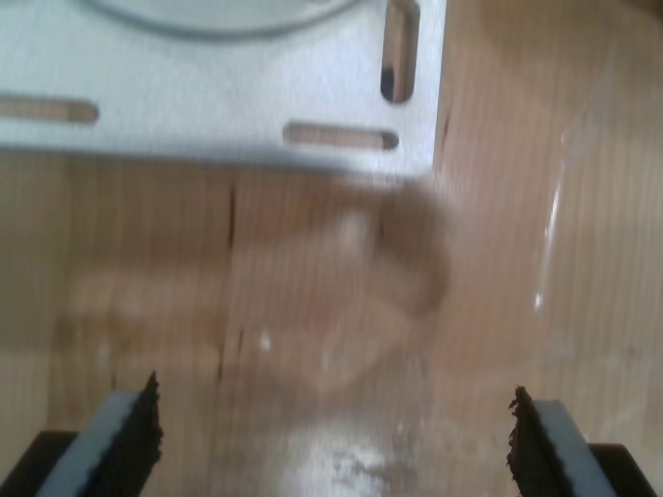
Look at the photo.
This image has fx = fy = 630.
i need the depth for the slotted metal bracket at (x=260, y=93)
Round it. Answer: 16 cm from the camera.
i need the depth for the point at (x=140, y=321)
Round it. Answer: 17 cm from the camera.
i need the depth for the point at (x=330, y=137)
Round it. Answer: 17 cm from the camera.
i need the depth for the point at (x=400, y=153)
Round it. Answer: 17 cm from the camera.
i need the depth for the point at (x=411, y=433)
Round it. Answer: 18 cm from the camera.
